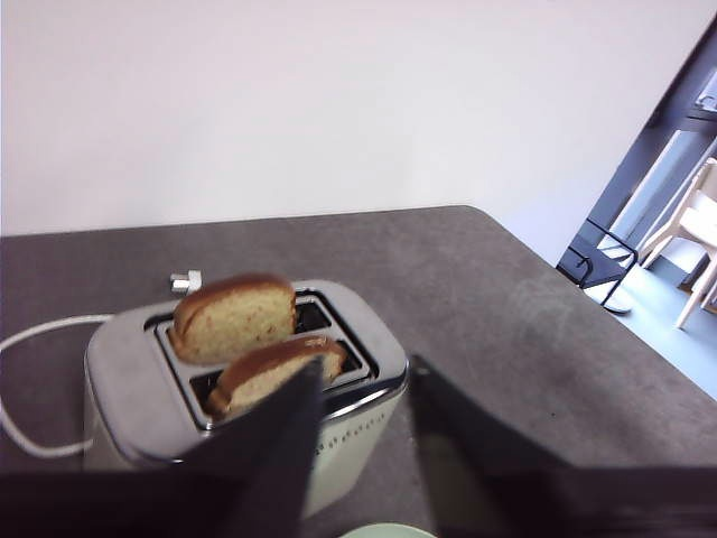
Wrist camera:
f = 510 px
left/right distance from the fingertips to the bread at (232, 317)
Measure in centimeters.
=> Left: 10.8 cm
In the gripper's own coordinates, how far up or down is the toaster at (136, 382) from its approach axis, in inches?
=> Down: 5.1 in
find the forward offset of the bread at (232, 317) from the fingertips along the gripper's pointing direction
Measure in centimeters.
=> 25.4 cm
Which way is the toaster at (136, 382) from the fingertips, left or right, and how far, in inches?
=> Left: 6.4 in
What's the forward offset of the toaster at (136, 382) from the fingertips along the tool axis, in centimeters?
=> 19.6 cm
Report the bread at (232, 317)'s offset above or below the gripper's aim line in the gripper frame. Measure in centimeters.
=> Down: 10.7 cm
